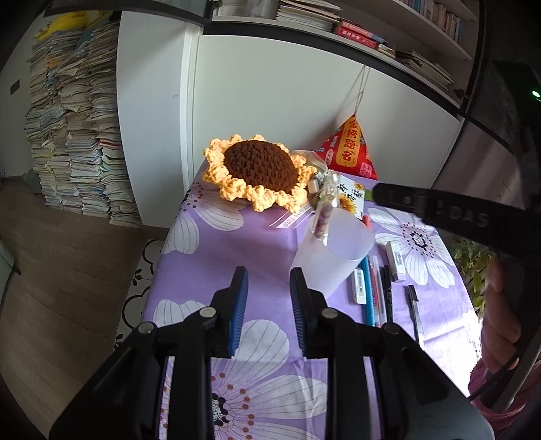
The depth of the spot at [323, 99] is 55 centimetres.
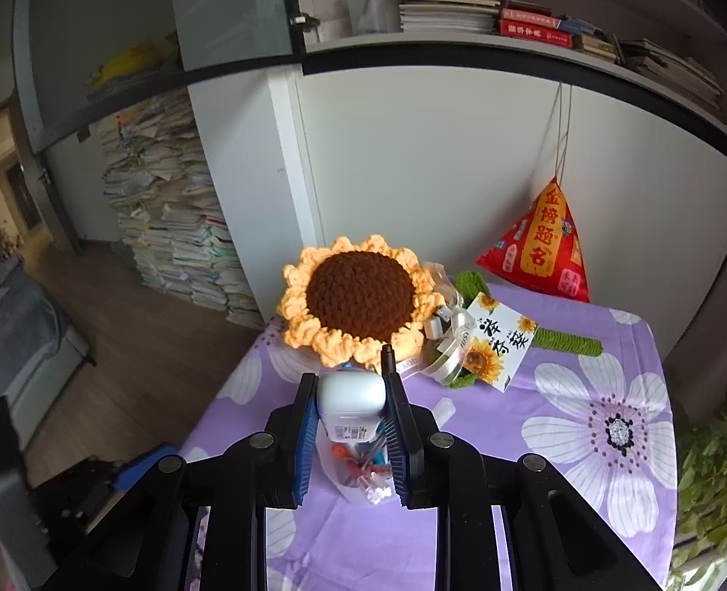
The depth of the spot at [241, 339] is 110 centimetres.
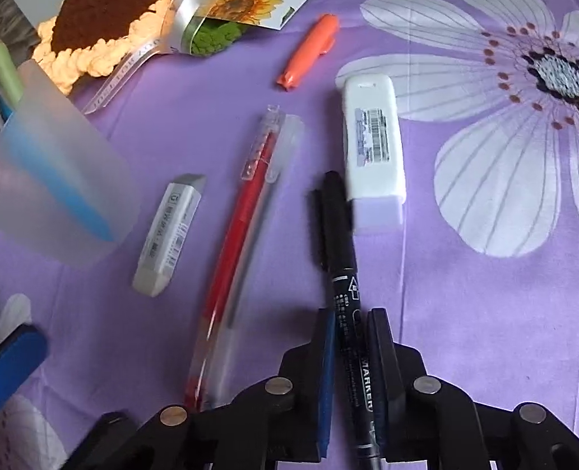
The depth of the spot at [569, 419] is 9 centimetres.
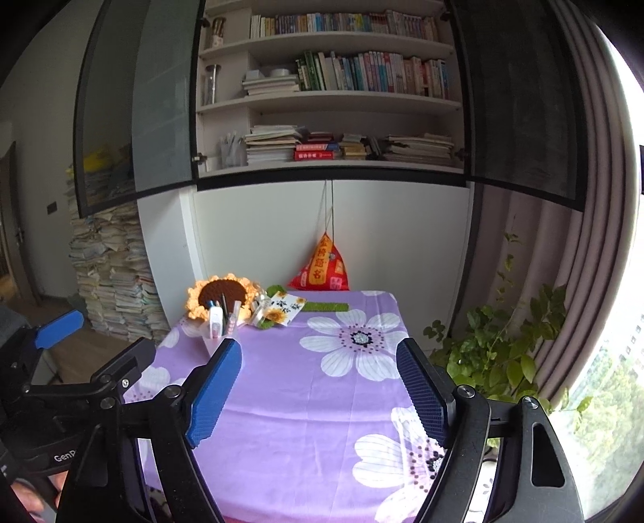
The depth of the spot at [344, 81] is 76 centimetres.
